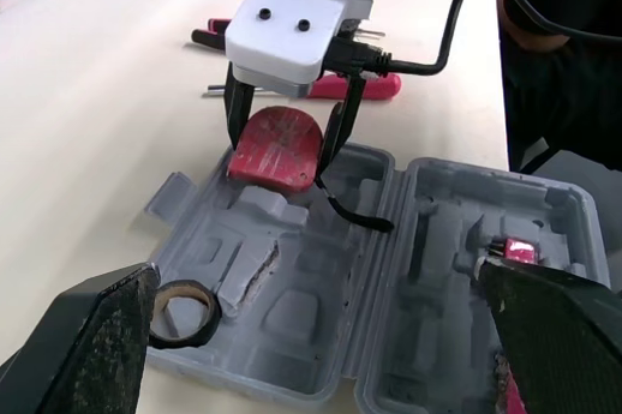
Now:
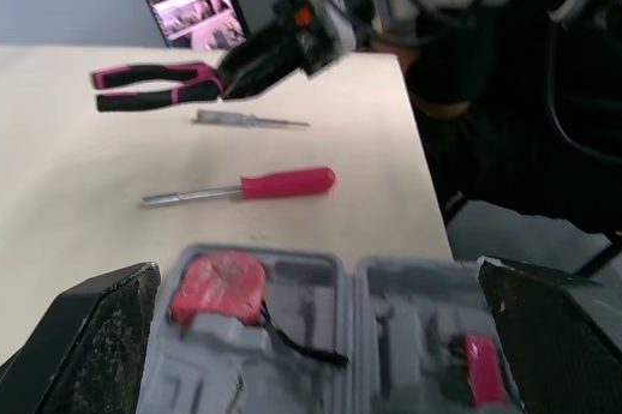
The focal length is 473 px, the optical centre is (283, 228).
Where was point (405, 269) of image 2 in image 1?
[457, 173]
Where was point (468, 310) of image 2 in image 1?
[516, 218]
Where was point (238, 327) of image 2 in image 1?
[282, 204]
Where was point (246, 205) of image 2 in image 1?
[307, 102]
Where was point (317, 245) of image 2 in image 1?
[372, 146]
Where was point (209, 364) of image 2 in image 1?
[250, 231]
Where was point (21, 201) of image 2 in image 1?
[98, 79]
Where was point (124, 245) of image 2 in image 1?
[186, 126]
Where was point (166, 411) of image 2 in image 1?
[204, 262]
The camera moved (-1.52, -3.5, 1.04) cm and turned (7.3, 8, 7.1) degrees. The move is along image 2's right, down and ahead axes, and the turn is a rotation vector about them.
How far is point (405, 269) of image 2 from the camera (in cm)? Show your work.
Match in image 1: (457, 173)
Lens distortion: small
Corrected for the turn = (457, 173) rotated by (-7.3, -8, -7.1) degrees = (380, 218)
Parallax in y = 218 - 269 = -51 px
Pixels from centre = 218 - 228 = -10 px
Depth = (focal length * move down - pixels from centre * move ahead) / parallax = (473 * (-3.5) - (-10) * 1.04) / (-51) = (-1655.5 - (-10.4)) / (-51) = -1645.1 / (-51) = 32.3 cm
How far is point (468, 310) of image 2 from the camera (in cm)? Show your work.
Match in image 1: (516, 218)
Lens distortion: small
Corrected for the turn = (516, 218) rotated by (-7.3, -8, -7.1) degrees = (440, 254)
Parallax in y = 254 - 310 = -56 px
Pixels from centre = 254 - 228 = 26 px
Depth = (focal length * move down - pixels from centre * move ahead) / parallax = (473 * (-3.5) - 26 * 1.04) / (-56) = (-1655.5 - 27.04) / (-56) = -1682.54 / (-56) = 30.0 cm
